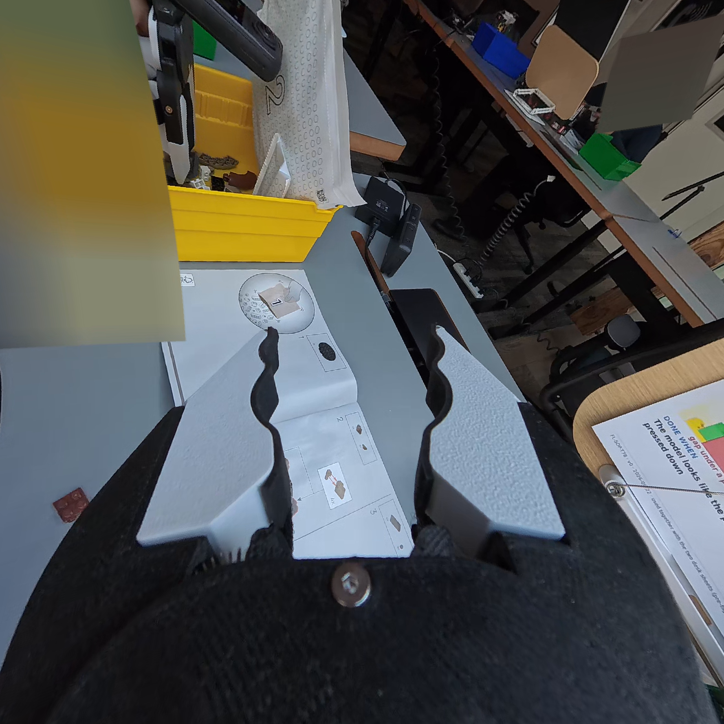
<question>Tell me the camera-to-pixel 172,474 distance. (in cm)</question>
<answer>7.1 cm.</answer>
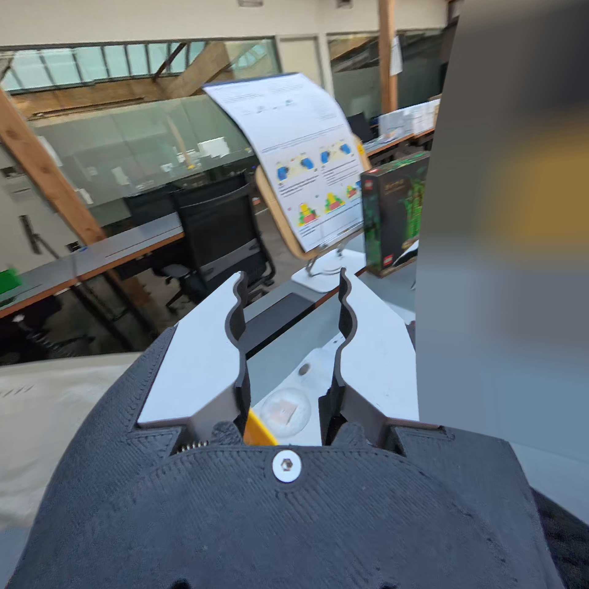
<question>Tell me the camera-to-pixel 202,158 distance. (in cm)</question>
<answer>392.5 cm.</answer>
